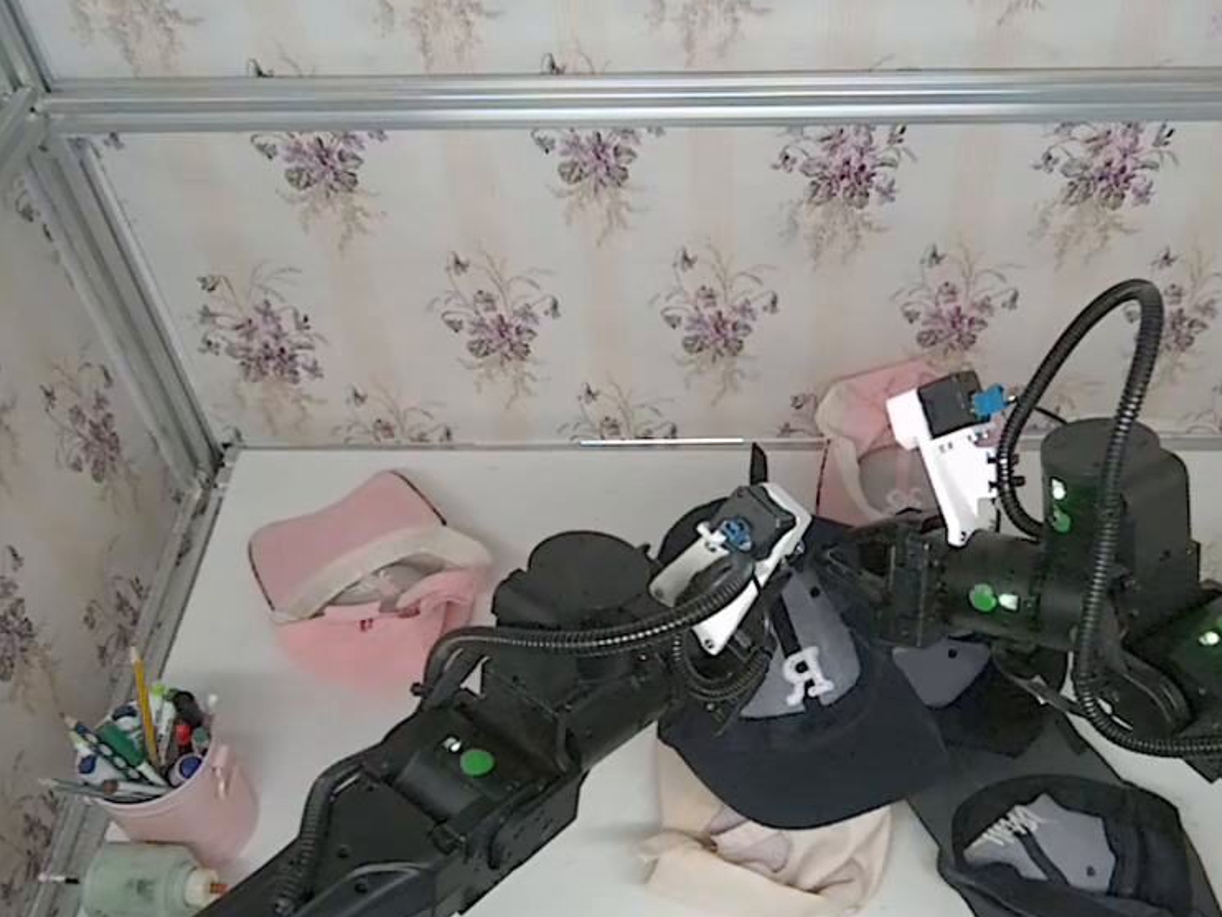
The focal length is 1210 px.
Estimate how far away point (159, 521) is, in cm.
122.1
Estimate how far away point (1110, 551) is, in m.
0.567
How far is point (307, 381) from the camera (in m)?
1.212
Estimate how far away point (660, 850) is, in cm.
86.6
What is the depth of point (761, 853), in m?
0.939
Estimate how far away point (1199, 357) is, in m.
1.219
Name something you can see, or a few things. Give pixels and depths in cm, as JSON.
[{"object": "pink pen holder cup", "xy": [157, 767], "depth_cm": 90.5}, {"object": "pink cap", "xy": [365, 587], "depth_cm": 111.5}]
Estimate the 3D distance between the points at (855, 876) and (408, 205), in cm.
70.0
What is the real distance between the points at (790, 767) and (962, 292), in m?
0.558
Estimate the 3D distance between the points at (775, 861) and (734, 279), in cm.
54.7
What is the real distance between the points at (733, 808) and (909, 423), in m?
0.329
